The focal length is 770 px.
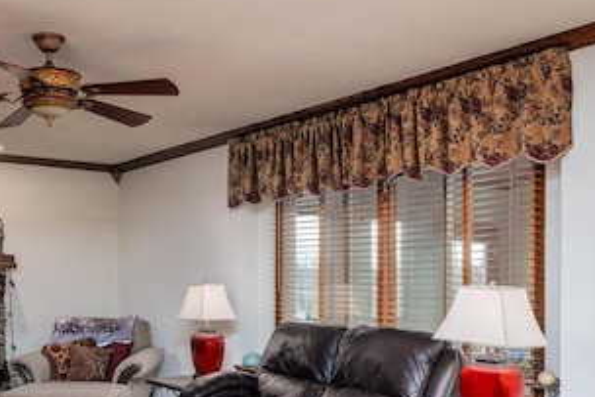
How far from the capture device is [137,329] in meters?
6.65

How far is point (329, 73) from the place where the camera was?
4.51 meters

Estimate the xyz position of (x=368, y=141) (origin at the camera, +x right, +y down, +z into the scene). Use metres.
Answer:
(0.42, -0.34, 4.91)

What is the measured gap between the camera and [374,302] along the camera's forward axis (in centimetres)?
505

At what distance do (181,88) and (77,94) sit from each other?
3.76 ft

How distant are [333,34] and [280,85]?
0.95 metres

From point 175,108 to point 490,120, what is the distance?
2.09m

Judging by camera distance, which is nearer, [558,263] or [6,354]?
[558,263]

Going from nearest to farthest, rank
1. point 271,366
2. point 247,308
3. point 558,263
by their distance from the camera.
1. point 558,263
2. point 271,366
3. point 247,308

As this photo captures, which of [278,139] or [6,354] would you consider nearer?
[278,139]

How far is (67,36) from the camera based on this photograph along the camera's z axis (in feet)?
11.9

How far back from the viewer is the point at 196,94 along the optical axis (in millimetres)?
4901

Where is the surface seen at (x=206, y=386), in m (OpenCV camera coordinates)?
(-0.57, 1.18, 4.75)

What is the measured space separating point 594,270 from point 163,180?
4115mm

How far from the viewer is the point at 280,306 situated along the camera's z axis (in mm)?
5753

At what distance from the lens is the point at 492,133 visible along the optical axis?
13.8ft

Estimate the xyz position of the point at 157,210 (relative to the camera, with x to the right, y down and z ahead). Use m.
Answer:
(-1.30, 0.11, 7.05)

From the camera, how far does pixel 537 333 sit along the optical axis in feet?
11.3

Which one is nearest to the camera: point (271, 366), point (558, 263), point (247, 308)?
point (558, 263)

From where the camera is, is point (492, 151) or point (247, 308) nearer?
point (492, 151)

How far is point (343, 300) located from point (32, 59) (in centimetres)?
257

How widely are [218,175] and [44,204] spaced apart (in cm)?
197

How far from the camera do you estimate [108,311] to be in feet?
24.7
